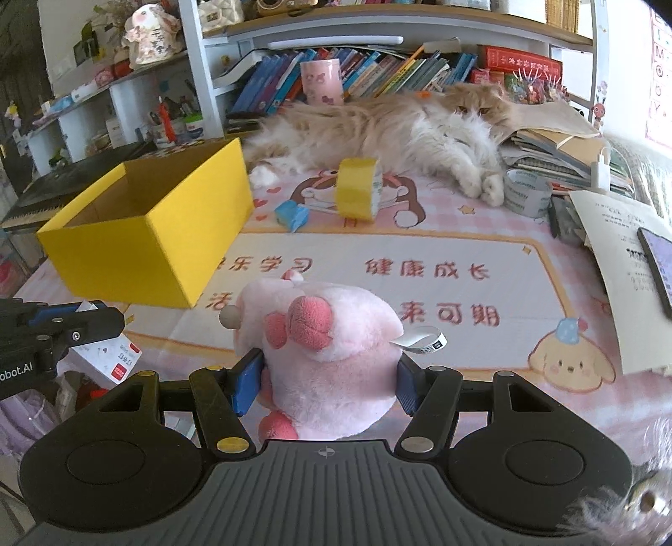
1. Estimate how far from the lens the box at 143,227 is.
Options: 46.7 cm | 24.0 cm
24.0 cm
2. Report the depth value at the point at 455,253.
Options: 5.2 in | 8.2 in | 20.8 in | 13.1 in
13.1 in
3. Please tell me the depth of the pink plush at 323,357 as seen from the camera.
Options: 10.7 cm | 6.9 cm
10.7 cm
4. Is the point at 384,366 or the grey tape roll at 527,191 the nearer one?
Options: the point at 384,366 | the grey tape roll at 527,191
the point at 384,366
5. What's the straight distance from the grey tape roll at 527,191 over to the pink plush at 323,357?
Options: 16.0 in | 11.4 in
16.0 in
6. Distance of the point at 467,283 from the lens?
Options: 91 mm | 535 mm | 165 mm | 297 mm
297 mm
